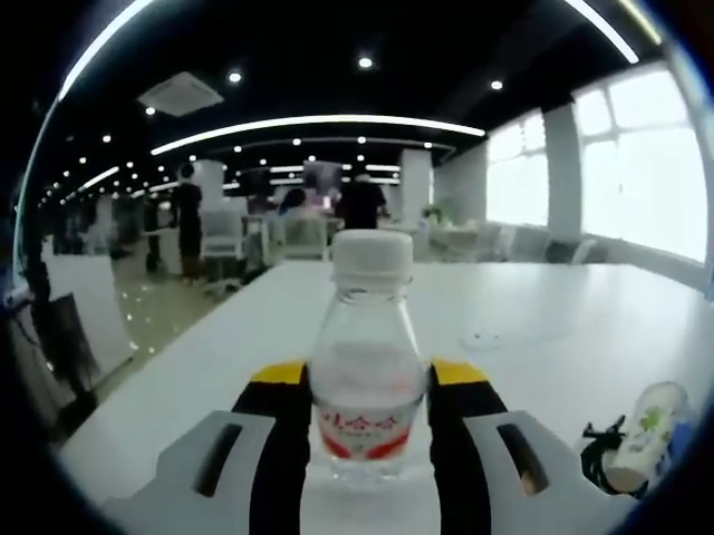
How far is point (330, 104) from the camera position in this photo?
319.9cm

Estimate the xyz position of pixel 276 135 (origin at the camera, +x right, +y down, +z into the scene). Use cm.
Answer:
(-185.0, -255.9, 409.0)

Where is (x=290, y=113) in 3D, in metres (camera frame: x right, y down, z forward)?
(-1.302, -2.524, 3.325)

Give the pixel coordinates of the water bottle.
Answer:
(368, 379)

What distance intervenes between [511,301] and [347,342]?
527 millimetres

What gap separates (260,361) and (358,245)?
26.1cm

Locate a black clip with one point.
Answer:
(598,451)

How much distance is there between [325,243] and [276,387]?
7.287ft

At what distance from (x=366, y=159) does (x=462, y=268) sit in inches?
196.07

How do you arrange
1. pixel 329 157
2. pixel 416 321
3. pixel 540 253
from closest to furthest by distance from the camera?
pixel 416 321 < pixel 540 253 < pixel 329 157

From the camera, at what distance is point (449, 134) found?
4.432m

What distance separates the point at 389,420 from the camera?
0.083m

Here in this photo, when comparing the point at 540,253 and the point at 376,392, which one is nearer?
the point at 376,392

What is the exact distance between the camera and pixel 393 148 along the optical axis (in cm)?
517.7

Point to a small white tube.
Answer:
(645, 429)

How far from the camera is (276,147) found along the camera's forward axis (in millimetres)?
4734

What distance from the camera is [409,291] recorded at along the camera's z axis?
56.3cm

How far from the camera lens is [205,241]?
2.092 metres

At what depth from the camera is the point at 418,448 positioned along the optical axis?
149mm

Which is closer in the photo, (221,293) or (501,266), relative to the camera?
(501,266)
